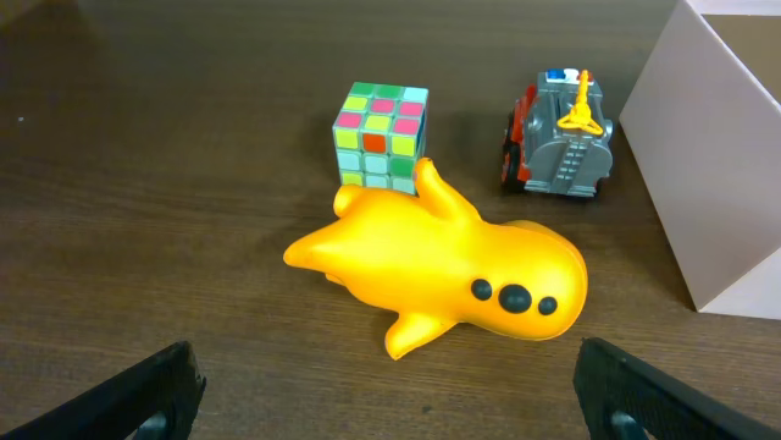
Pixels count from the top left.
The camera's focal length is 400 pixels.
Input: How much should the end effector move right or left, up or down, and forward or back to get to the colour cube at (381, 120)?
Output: left by 0.7 centimeters, up by 1.7 centimeters, forward by 19.1 centimeters
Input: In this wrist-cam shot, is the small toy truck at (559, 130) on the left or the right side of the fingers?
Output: right
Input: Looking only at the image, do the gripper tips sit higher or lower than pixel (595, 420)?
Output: higher
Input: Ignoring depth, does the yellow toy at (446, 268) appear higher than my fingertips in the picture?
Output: yes
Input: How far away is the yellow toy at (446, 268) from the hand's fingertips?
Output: 9.6 centimeters
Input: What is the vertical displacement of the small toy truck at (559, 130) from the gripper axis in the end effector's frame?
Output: up by 1.9 centimeters
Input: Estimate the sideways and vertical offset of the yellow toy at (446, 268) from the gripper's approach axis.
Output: right by 2.6 centimeters, down by 3.0 centimeters
